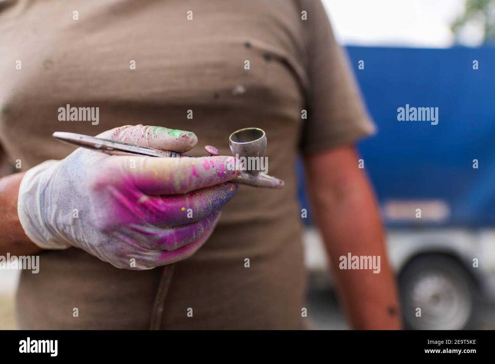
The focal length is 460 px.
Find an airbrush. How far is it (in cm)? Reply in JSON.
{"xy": [237, 143], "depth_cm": 30.2}
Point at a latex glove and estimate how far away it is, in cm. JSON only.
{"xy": [128, 199], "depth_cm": 28.2}
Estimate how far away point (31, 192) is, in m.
0.324
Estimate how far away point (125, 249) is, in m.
0.292
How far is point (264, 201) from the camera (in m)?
0.407
